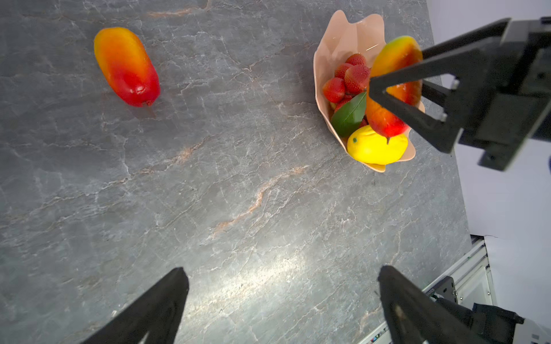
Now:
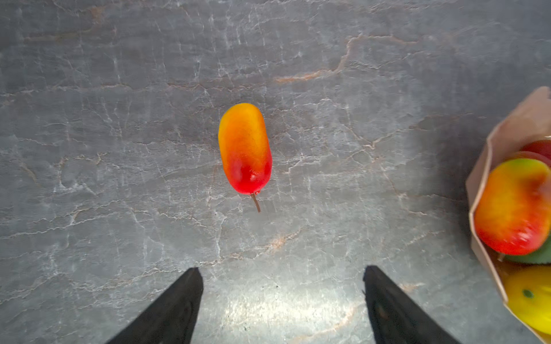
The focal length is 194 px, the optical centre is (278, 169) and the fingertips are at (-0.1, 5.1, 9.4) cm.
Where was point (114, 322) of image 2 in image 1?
[16, 260]
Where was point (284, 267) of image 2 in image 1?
[196, 172]
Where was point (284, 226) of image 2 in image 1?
[188, 139]
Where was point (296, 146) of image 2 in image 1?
[183, 71]
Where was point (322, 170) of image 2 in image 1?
[212, 90]
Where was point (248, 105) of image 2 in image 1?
[121, 28]
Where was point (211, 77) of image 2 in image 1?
[77, 9]
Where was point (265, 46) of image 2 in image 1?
out of view
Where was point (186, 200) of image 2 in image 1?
[78, 128]
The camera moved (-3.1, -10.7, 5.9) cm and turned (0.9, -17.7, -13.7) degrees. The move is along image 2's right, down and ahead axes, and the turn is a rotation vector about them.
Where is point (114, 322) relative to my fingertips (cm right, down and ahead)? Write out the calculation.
Match in image 1: (16, 260)
Lens distortion: small
Without the rotation = (16, 260) rotated by (-0.9, 17.7, 13.7) degrees = (128, 197)
Shift in y = 197 − 322 = -125 px
Pixels from centre = 197 − 169 = 28 px
Depth = (focal length × move down − pixels from centre × move ahead) / shift = (194 × (-10.7) − 28 × 5.9) / (-125) = (-2075.8 − 165.2) / (-125) = -2241 / (-125) = 17.9 cm
Right of the camera ≈ -15.2 cm
Down from the camera ≈ 13.3 cm
Offset = (right, down, depth) − fingertips = (-15.2, 13.3, 17.9) − (-0.1, 5.1, 9.4) = (-15.1, 8.2, 8.5) cm
Between the fingers? no
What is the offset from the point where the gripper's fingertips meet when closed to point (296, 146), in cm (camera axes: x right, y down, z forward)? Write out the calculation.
Match in image 1: (183, 71)
Lens distortion: small, but non-square pixels can throw off triangulation
Depth by eye ≈ 21.8 cm
Right of the camera ≈ 2.1 cm
Down from the camera ≈ -2.4 cm
Offset = (right, down, depth) − fingertips = (2.1, -2.4, 21.8) − (-0.1, 5.1, 9.4) = (2.2, -7.5, 12.4) cm
Between the fingers? no
